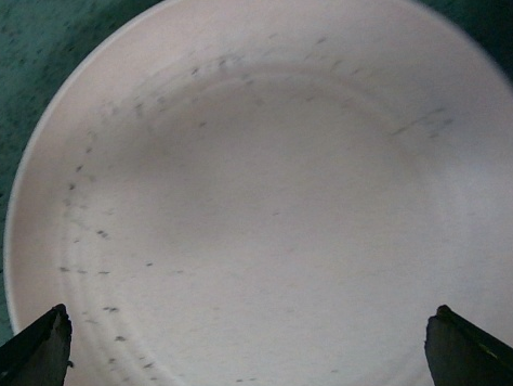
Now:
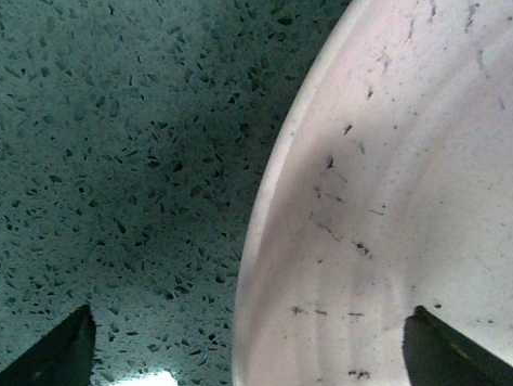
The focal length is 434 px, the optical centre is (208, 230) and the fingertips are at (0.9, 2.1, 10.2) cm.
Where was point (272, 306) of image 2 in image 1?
[43, 265]
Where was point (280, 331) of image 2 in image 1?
[52, 280]
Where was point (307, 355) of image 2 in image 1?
[75, 297]
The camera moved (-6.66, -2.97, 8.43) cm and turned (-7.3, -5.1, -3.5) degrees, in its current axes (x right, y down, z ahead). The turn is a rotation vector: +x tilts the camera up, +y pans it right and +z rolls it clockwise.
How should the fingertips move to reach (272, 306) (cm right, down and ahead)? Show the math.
In image 1: (43, 265)
Lens distortion: small
With the camera's turn undone = (43, 265) rotated by (7.3, 5.1, 3.5) degrees = (86, 201)
Disparity in x = 86 - 272 = -186 px
Pixels from centre = 86 - 208 = -122 px
Depth = (focal length * move right - pixels from centre * move ahead) / disparity = (434 * (-6.66) - (-122) * 8.43) / (-186) = (-2890.44 - (-1028.46)) / (-186) = -1861.98 / (-186) = 10.0 cm
Right of the camera = (x - centre x) * depth / focal length = (272 - 208) * 10.0 / 434 = 1.5 cm
Down from the camera = (y - centre y) * depth / focal length = (306 - 230) * 10.0 / 434 = 1.8 cm
Offset = (right, down, depth) - fingertips = (1.5, 1.8, 10.0) - (0.9, 2.1, 10.2) = (0.6, -0.3, -0.2) cm
Between the fingers? yes
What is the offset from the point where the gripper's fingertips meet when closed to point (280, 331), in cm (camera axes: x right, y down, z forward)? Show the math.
In image 1: (52, 280)
Lens distortion: small
With the camera's turn undone = (52, 280) rotated by (7.3, 5.1, 3.5) degrees = (94, 216)
Disparity in x = 94 - 280 = -186 px
Pixels from centre = 94 - 208 = -114 px
Depth = (focal length * move right - pixels from centre * move ahead) / disparity = (434 * (-6.66) - (-114) * 8.43) / (-186) = (-2890.44 - (-961.02)) / (-186) = -1929.42 / (-186) = 10.4 cm
Right of the camera = (x - centre x) * depth / focal length = (280 - 208) * 10.4 / 434 = 1.7 cm
Down from the camera = (y - centre y) * depth / focal length = (331 - 230) * 10.4 / 434 = 2.4 cm
Offset = (right, down, depth) - fingertips = (1.7, 2.4, 10.4) - (0.9, 2.1, 10.2) = (0.8, 0.3, 0.2) cm
Between the fingers? yes
